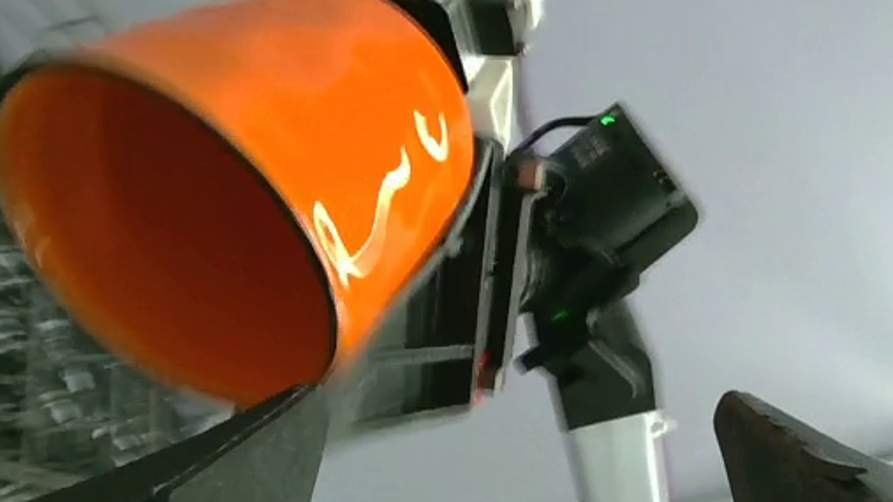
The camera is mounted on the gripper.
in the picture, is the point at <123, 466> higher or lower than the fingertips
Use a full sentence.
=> In the picture, the point at <123, 466> appears lower than the fingertips.
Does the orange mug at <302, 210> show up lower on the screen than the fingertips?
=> No.
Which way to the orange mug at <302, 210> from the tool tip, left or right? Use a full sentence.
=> Measured against the claw, the orange mug at <302, 210> lies left.
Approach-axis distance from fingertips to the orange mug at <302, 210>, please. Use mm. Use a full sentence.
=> Depth-wise, along the approach, the orange mug at <302, 210> lies in front of the fingers by 15 millimeters.
